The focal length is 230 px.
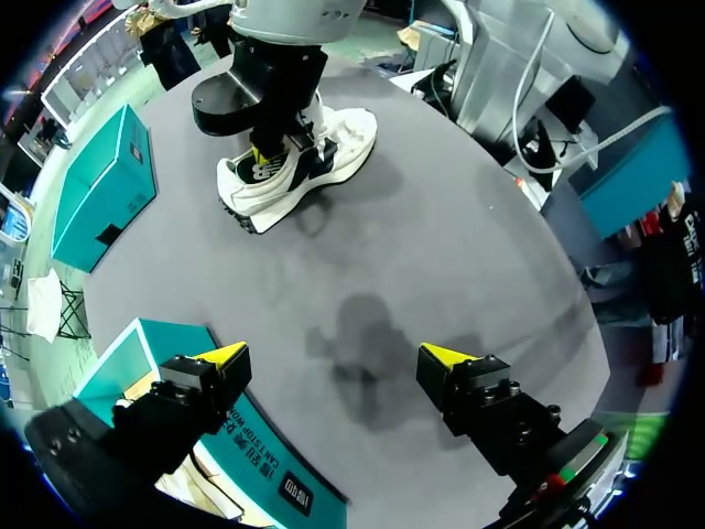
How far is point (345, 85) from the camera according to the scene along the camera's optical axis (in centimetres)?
45.0

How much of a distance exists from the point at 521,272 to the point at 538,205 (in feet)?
1.761

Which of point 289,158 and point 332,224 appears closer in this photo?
point 289,158

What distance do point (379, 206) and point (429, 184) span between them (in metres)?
0.103

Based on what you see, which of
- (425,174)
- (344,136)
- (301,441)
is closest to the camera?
(301,441)

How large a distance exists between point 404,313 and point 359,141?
0.269 m

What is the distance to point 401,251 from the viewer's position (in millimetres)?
333

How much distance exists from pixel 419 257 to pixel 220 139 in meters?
0.464

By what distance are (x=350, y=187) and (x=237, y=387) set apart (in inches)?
13.18

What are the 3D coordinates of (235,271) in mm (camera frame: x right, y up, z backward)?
(-164, -12, -323)

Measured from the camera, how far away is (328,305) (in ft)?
1.021

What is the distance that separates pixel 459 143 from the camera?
399mm

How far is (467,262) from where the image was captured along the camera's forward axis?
0.329 meters

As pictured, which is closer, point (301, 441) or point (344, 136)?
point (301, 441)

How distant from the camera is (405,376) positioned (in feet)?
0.933

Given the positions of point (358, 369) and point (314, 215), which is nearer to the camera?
point (358, 369)

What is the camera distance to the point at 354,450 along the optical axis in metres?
0.252

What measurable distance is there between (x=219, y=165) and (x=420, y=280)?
0.309m

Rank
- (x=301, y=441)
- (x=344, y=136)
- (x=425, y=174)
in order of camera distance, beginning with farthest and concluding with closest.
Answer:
(x=425, y=174)
(x=344, y=136)
(x=301, y=441)

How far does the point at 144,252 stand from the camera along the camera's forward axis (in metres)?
0.330

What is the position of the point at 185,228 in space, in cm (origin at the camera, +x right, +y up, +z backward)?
(-28.4, 6.3, -34.3)

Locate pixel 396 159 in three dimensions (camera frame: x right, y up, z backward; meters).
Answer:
(0.091, 0.187, -0.381)

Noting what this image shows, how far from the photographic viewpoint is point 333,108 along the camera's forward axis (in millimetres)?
421
